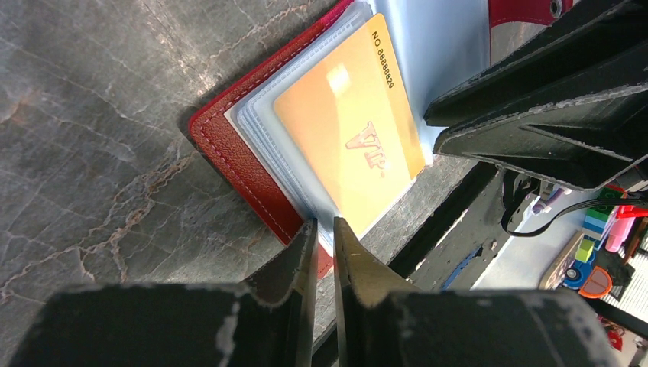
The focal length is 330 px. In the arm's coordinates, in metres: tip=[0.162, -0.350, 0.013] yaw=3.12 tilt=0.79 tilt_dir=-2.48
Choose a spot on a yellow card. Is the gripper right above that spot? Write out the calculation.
Yellow card: pixel (343, 108)
Going straight down, the gripper lands at: (315, 219)
Error right in the image ≈ 0.008 m
Error up in the image ≈ 0.051 m
Image right, in the arm's axes = (cos(yaw), sin(yaw)) = (cos(3.12), sin(3.12)) = (-1.000, 0.022)
Image up, in the arm's axes = (-sin(yaw), cos(yaw)) = (-0.022, -1.000)
Move = error right * image right + error up * image up = 0.008 * (-1.000, 0.022) + 0.051 * (-0.022, -1.000) = (-0.009, -0.051) m
New position = tip + move = (0.162, -0.350) + (-0.009, -0.051) = (0.153, -0.401) m
Distance to move = sqrt((-0.009)^2 + (-0.051)^2) = 0.052 m
Lined up (within 0.02 m)? 0.052 >= 0.02, so no
